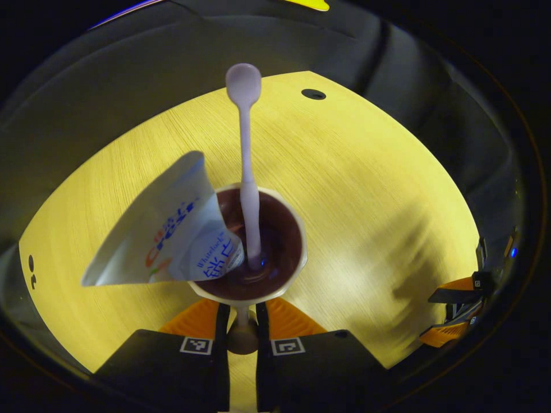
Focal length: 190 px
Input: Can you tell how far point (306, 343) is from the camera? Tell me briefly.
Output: 0.062 metres, roughly.
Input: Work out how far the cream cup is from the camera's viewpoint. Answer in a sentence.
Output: The camera is 0.105 metres from the cream cup.
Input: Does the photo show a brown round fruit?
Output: No
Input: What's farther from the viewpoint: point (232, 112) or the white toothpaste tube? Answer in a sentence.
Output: It would be point (232, 112).
